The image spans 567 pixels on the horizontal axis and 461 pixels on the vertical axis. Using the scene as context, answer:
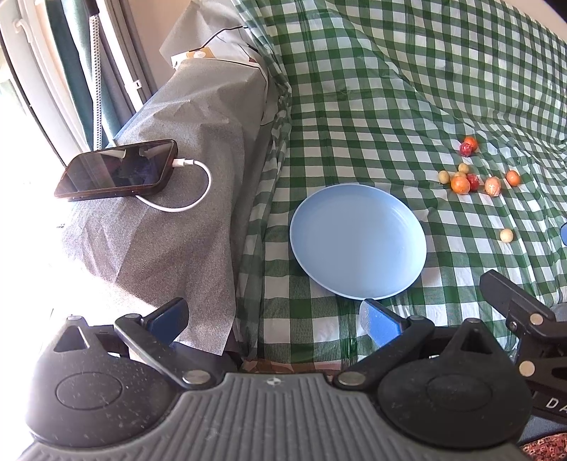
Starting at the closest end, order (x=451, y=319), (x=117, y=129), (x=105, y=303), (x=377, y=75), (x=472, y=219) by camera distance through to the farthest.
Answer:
(x=105, y=303) → (x=451, y=319) → (x=472, y=219) → (x=377, y=75) → (x=117, y=129)

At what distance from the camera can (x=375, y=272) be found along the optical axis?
0.338 meters

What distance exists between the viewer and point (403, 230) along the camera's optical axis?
0.366m

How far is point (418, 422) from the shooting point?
0.039 m

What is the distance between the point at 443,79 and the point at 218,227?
70.3cm

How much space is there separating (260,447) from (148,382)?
32mm

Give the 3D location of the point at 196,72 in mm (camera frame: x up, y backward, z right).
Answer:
(310, -413, -151)

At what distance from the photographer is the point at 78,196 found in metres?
0.232

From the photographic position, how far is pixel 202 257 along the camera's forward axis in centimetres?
26.2

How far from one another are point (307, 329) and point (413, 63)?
67.6 centimetres

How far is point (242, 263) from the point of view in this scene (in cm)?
33.6

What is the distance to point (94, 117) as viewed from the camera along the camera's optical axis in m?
0.522

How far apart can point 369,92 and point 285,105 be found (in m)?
0.214

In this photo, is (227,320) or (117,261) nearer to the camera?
(117,261)

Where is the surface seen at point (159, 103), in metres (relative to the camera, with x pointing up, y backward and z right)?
(0.209, -0.350, -0.184)

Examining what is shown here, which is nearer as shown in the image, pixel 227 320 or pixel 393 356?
pixel 393 356

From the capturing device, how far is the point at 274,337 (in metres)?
0.304

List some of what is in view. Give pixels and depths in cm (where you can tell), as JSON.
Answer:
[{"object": "green checked cloth", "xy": [354, 106], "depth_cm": 57.3}, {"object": "black phone", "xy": [117, 174], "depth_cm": 24.4}, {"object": "white charging cable", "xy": [196, 203]}, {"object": "empty light blue plate", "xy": [358, 245], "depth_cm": 36.6}, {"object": "grey covered armrest", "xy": [179, 217], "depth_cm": 25.2}]
